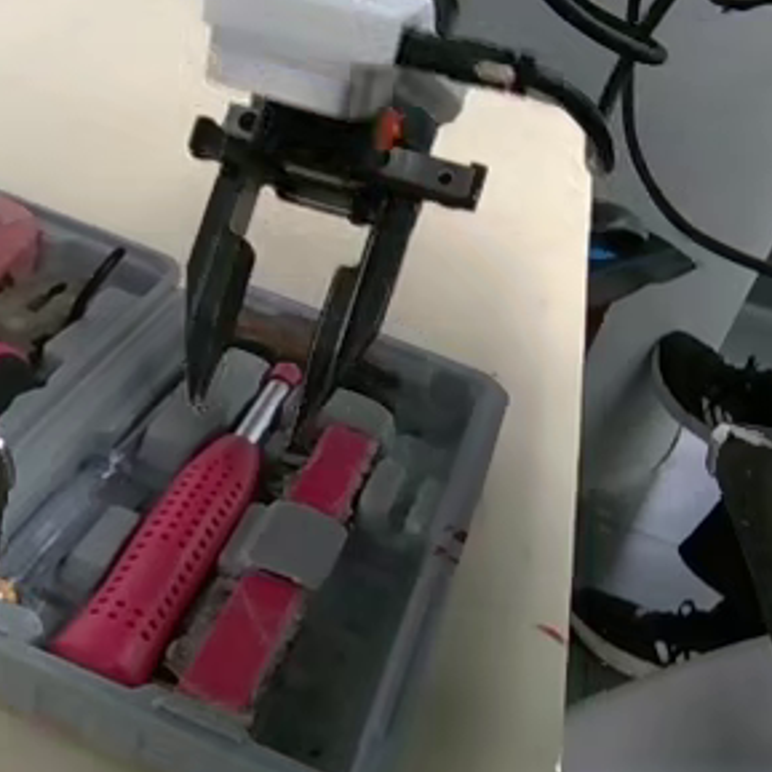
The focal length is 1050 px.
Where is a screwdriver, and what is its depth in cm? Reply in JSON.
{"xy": [118, 637], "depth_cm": 22.5}
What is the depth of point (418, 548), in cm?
28.3
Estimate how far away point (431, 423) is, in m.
0.34
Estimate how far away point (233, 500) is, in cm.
27.6
